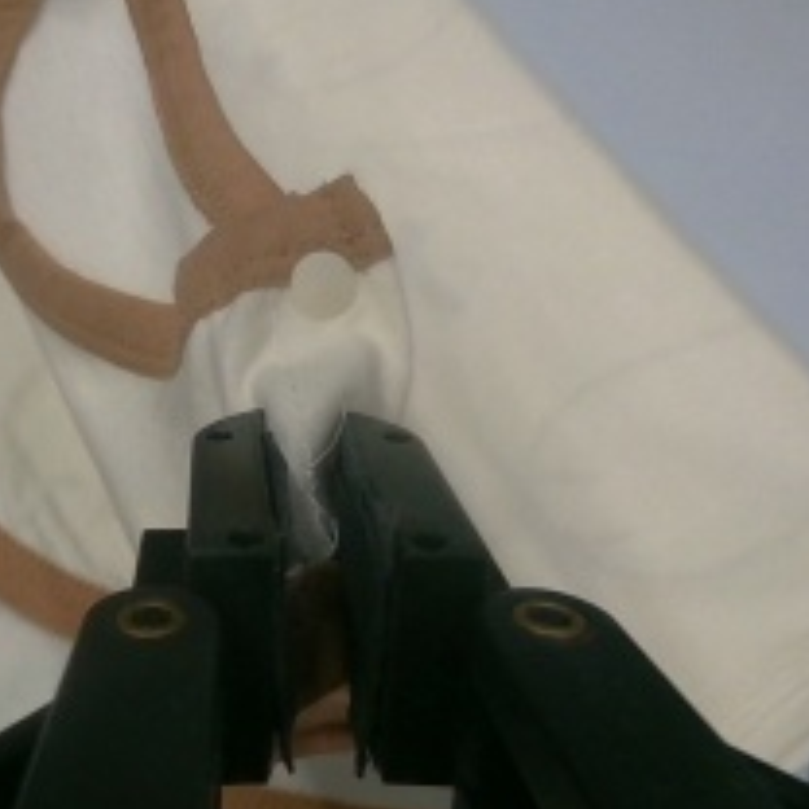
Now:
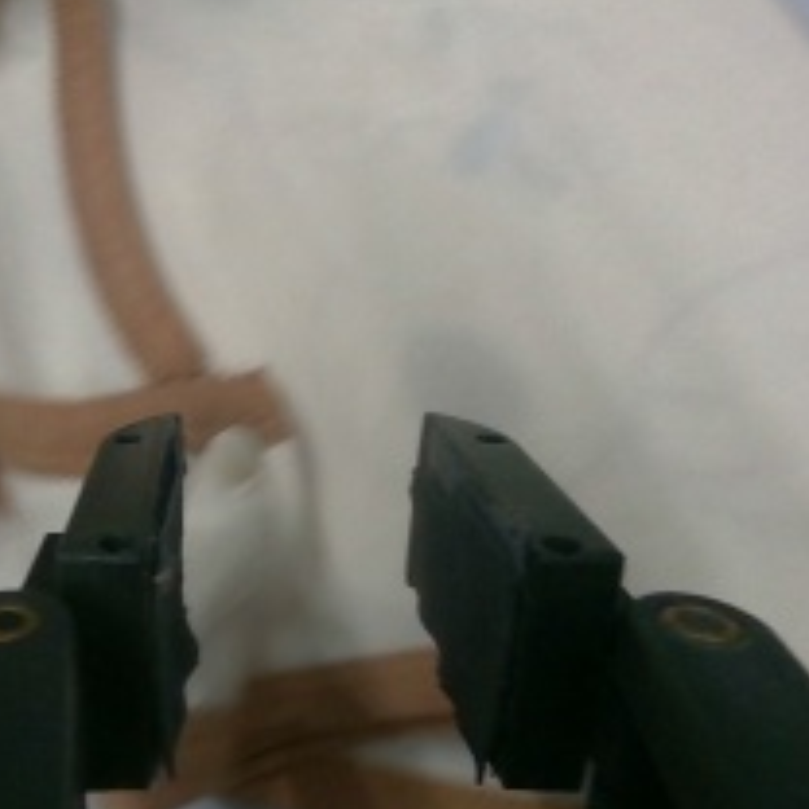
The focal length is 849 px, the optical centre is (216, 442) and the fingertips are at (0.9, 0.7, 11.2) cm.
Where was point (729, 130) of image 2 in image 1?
[587, 262]
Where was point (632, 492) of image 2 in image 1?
[531, 554]
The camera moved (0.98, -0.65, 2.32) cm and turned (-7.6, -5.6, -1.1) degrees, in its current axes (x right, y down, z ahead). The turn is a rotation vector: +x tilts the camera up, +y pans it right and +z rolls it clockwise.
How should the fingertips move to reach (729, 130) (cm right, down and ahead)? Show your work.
In image 1: (587, 262)
Lens distortion: small, but the shift is too small to rely on once the turn is undone
Depth by eye: about 17.0 cm
Right of the camera = (x - centre x) * depth / focal length = (729 - 216) * 17.0 / 849 = 10.3 cm
Down from the camera = (y - centre y) * depth / focal length = (130 - 442) * 17.0 / 849 = -6.2 cm
Offset = (right, down, depth) - fingertips = (10.3, -6.2, 17.0) - (0.9, 0.7, 11.2) = (9.4, -6.9, 5.8) cm
Would the fingertips close on that exact spot? no
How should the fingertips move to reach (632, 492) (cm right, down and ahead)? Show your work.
In image 1: (531, 554)
Lens distortion: small
With the camera's turn undone = (531, 554) rotated by (7.6, 5.6, 1.1) degrees = (625, 450)
Shift in y = 450 - 492 = -42 px
Pixels from centre = 450 - 442 = 8 px
Depth = (focal length * move down - pixels from centre * move ahead) / shift = (849 * (-0.65) - 8 * 2.32) / (-42) = (-551.85 - 18.56) / (-42) = -570.41 / (-42) = 13.6 cm
Right of the camera = (x - centre x) * depth / focal length = (632 - 216) * 13.6 / 849 = 6.7 cm
Down from the camera = (y - centre y) * depth / focal length = (492 - 442) * 13.6 / 849 = 0.8 cm
Offset = (right, down, depth) - fingertips = (6.7, 0.8, 13.6) - (0.9, 0.7, 11.2) = (5.8, 0.1, 2.4) cm
Would the fingertips close on that exact spot? no
